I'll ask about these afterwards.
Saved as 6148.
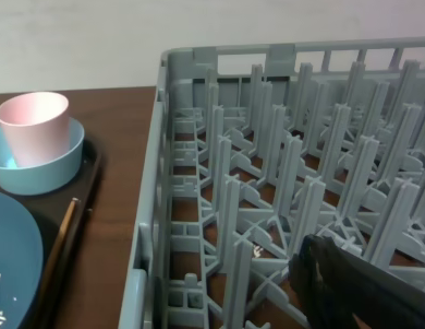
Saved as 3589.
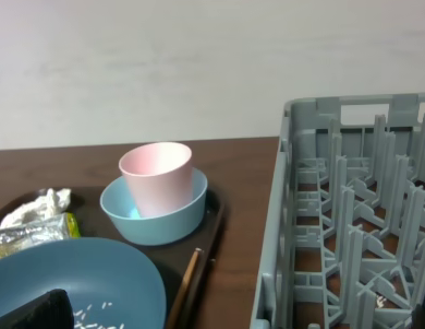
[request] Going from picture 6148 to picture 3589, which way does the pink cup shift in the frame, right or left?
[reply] right
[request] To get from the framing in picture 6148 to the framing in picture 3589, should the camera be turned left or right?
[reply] left
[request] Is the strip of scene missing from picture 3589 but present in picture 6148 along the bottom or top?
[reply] bottom
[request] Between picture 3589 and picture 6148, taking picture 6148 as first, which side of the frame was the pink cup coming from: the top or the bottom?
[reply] the top
